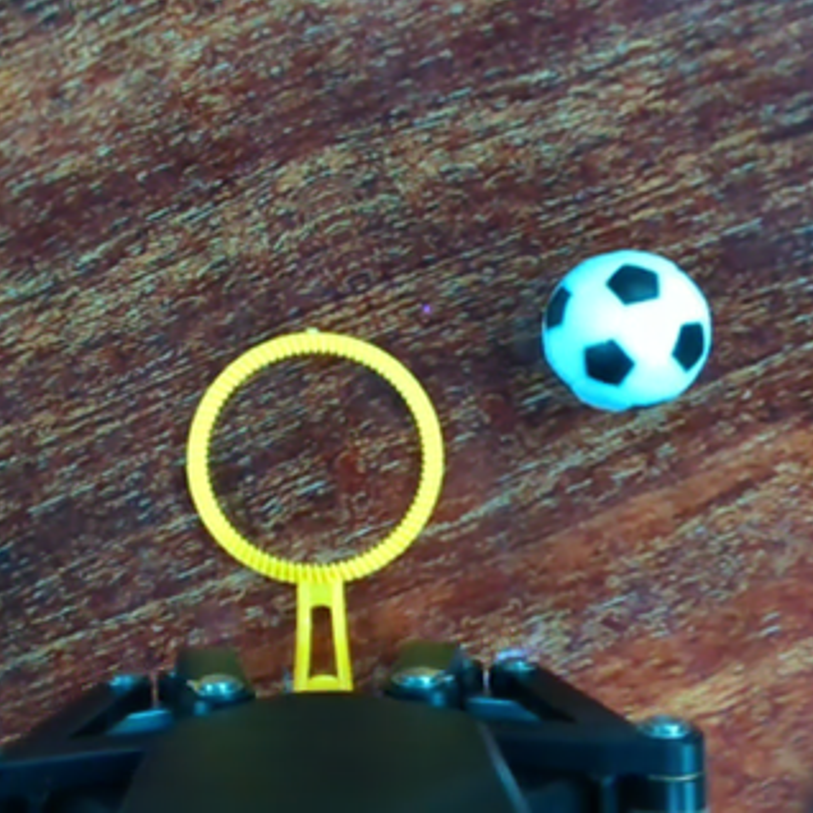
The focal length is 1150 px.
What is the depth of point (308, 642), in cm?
26.1
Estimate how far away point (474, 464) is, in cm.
26.6
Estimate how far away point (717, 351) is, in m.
0.265
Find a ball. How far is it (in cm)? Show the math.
Pixel: (627, 331)
Edges: (540, 331), (712, 331)
Apparent span = 712 − 540 = 172 px
Real span ≈ 3.4 cm
Distance = focal length × real span ÷ apparent span = 1150 × 3.4 ÷ 172 = 22.7 cm
